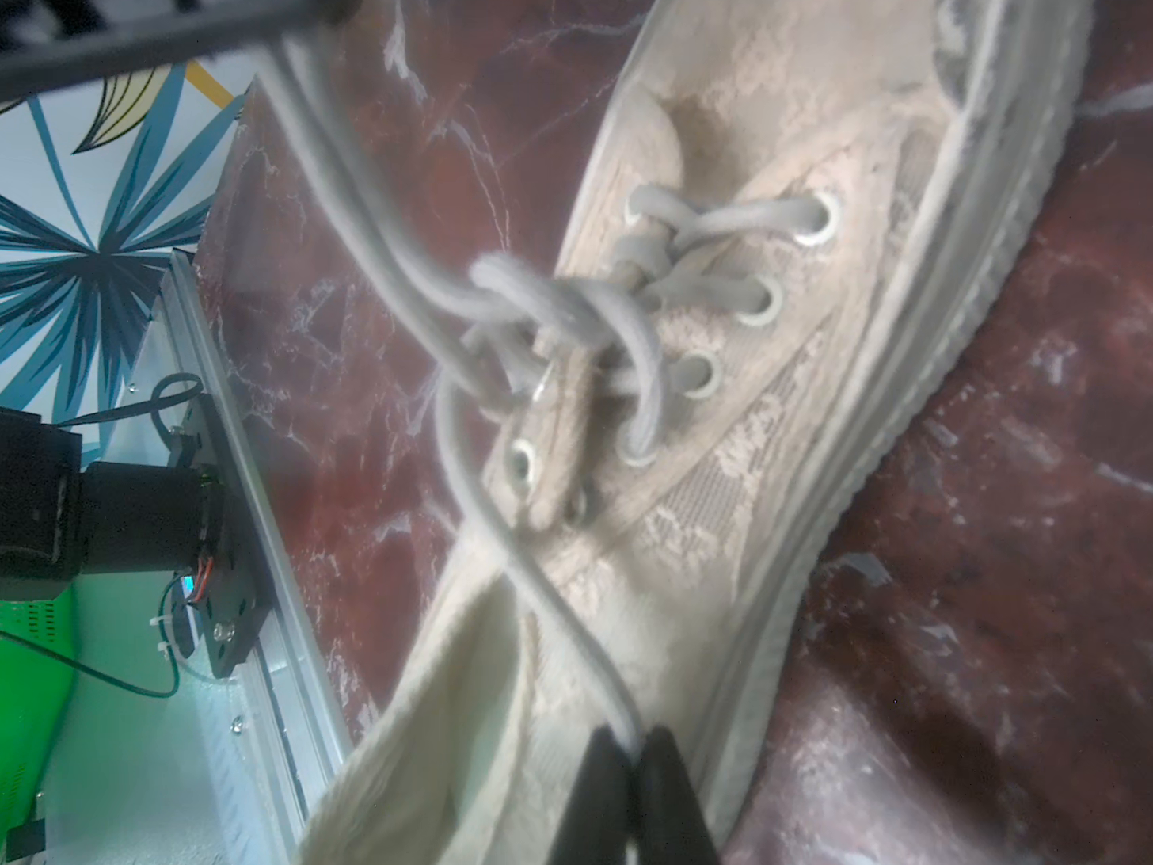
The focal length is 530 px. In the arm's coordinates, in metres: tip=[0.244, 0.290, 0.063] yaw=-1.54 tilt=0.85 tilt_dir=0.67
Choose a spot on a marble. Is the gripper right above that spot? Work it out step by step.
Marble: at (1086, 730)
Where the gripper would land: (747, 689)
Offset right in the picture ~ 0.068 m
Offset up in the picture ~ 0.002 m
Picture right, in the arm's axes = (cos(yaw), sin(yaw)) = (cos(-1.54), sin(-1.54)) = (0.031, -1.000)
Picture up, in the arm's axes = (-sin(yaw), cos(yaw)) = (1.000, 0.031)
Move = offset right * picture right + offset up * picture up = 0.068 * (0.031, -1.000) + 0.002 * (1.000, 0.031) = (0.004, -0.068) m
Goal = tip + move = (0.244, 0.290) + (0.004, -0.068) = (0.248, 0.222) m
Distance to move = sqrt(0.004**2 + (-0.068)**2) = 0.068 m
Lined up (within 0.02 m)? 0.068 >= 0.02, so no
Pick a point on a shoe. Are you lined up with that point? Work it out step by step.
Shoe: at (827, 150)
Where the gripper would land: (747, 689)
Offset right in the picture ~ 0.038 m
Offset up in the picture ~ 0.099 m
Picture right, in the arm's axes = (cos(yaw), sin(yaw)) = (cos(-1.54), sin(-1.54)) = (0.031, -1.000)
Picture up, in the arm's axes = (-sin(yaw), cos(yaw)) = (1.000, 0.031)
Move = offset right * picture right + offset up * picture up = 0.038 * (0.031, -1.000) + 0.099 * (1.000, 0.031) = (0.100, -0.035) m
Goal = tip + move = (0.244, 0.290) + (0.100, -0.035) = (0.344, 0.255) m
Distance to move = sqrt(0.100**2 + (-0.035)**2) = 0.106 m
Lined up (within 0.02 m)? 0.106 >= 0.02, so no
